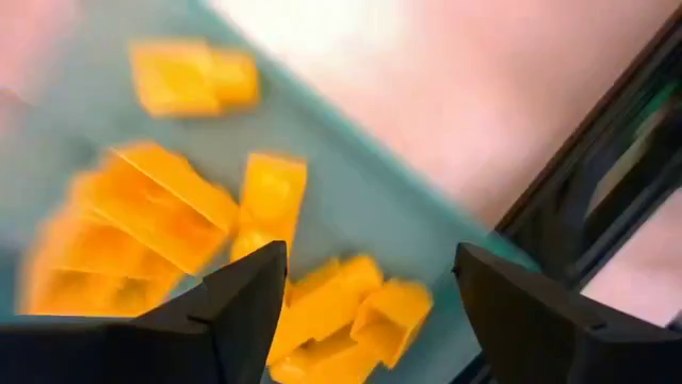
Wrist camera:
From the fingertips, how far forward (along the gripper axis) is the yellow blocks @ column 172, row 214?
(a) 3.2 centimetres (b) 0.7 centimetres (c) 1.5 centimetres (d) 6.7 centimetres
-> (d)
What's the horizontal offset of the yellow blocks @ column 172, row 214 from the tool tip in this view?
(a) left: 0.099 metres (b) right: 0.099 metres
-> (a)
